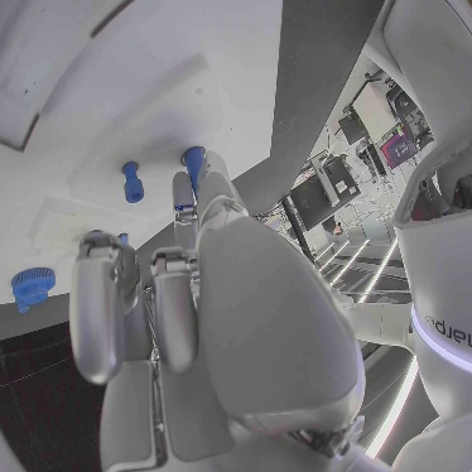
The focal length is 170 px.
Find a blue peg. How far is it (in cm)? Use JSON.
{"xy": [134, 182], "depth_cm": 9.7}
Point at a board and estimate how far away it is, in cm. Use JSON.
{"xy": [171, 123], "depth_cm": 9.5}
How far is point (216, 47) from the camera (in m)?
0.070
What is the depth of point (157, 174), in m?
0.128
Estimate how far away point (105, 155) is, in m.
0.080
